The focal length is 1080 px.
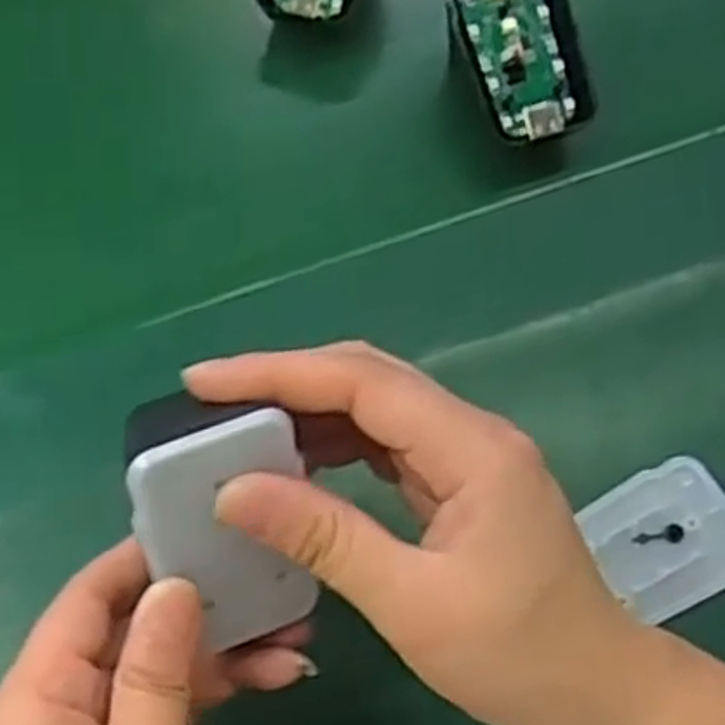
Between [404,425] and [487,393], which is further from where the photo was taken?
[487,393]

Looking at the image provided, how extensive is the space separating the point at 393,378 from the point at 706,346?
176 mm

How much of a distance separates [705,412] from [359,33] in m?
0.208

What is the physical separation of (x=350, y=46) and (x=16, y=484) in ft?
0.753

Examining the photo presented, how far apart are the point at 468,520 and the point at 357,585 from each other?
0.032 metres

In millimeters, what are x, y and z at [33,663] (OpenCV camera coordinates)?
(-82, 75, 259)

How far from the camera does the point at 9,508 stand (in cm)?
36.0

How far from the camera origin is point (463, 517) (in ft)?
0.858

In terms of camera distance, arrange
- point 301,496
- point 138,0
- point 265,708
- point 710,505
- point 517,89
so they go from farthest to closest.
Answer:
point 138,0 → point 517,89 → point 710,505 → point 265,708 → point 301,496

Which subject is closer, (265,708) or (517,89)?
(265,708)

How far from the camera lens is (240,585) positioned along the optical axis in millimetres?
283

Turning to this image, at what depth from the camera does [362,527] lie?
266 millimetres

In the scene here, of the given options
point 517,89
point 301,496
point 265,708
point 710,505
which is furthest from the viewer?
point 517,89

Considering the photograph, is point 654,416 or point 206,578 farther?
point 654,416

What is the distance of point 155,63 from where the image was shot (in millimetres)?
784

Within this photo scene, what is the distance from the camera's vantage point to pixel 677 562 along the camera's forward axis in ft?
1.208

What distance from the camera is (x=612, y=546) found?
0.366 m

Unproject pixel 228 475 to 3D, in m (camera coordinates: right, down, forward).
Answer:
(-0.033, 0.028, 0.264)

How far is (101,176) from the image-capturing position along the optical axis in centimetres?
80.0

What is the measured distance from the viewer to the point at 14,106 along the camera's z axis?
770 millimetres

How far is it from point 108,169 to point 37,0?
0.122 meters

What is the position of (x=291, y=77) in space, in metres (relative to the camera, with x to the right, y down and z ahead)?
(-0.031, -0.119, 0.465)
